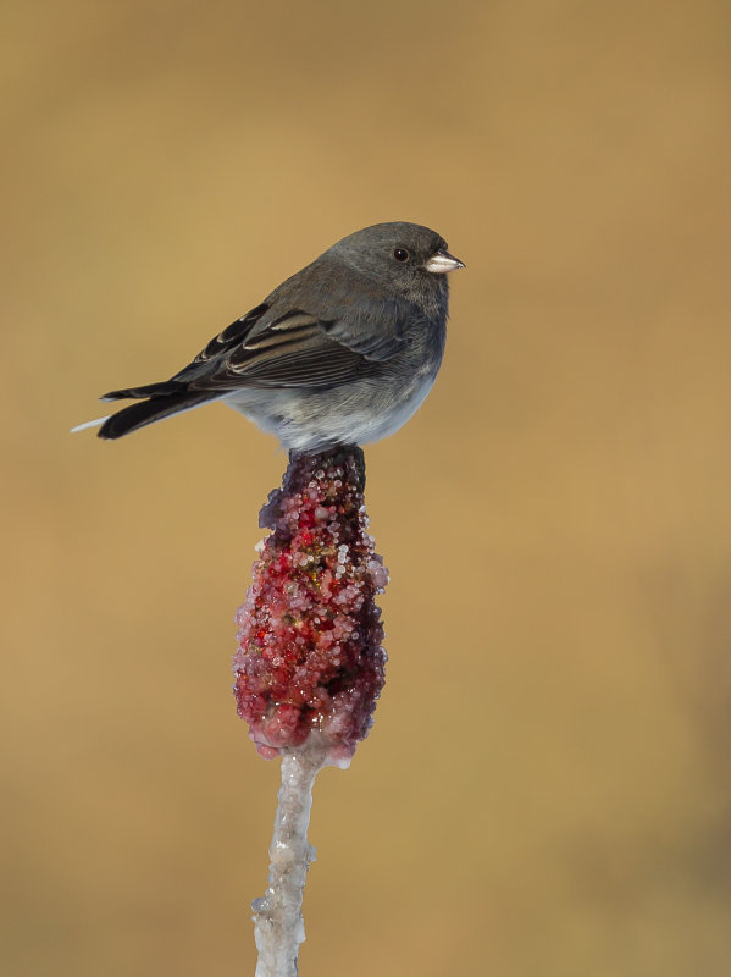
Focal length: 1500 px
<question>How long is the bird in actual size? Answer in cm. Round it.</question>
<answer>Approx. 14 centimetres.</answer>
<question>How wide does the hand have to open to take the bird? Answer in cm. Round it.</question>
<answer>Approx. 6 centimetres.</answer>
<question>Camera-to-bird range? Answer in cm. Round it.</question>
<answer>Approx. 50 centimetres.</answer>
